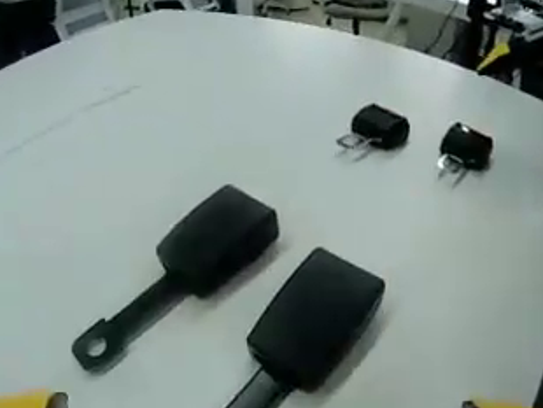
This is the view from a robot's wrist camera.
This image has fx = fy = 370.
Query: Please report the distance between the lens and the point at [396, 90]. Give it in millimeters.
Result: roughly 447 millimeters
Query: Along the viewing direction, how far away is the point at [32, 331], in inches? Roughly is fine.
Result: roughly 7 inches
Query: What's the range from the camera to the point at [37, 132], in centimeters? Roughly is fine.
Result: roughly 36 centimeters
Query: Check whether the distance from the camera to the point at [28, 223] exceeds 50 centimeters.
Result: no
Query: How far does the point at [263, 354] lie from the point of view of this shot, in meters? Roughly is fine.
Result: roughly 0.17 meters
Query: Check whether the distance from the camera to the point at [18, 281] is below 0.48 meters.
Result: yes
